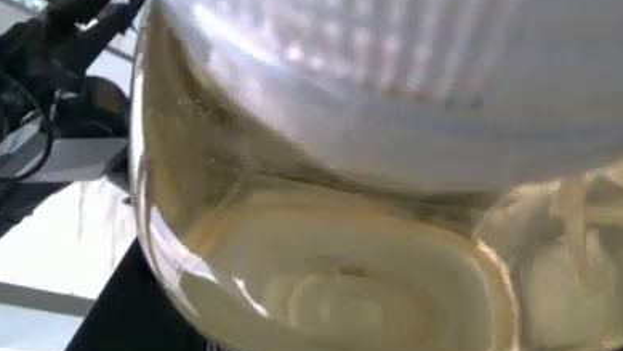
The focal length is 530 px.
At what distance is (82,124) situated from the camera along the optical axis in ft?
1.64

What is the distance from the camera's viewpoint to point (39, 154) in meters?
0.49

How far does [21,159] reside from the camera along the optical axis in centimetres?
49.1

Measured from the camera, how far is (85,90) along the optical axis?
0.50 metres

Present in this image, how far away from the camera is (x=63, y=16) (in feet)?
1.54

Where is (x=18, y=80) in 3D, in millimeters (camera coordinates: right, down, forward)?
(-257, -84, 463)

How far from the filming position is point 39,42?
0.46 meters

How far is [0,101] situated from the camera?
1.537ft

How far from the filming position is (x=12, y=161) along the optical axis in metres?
0.49

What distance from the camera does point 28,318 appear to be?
1602mm
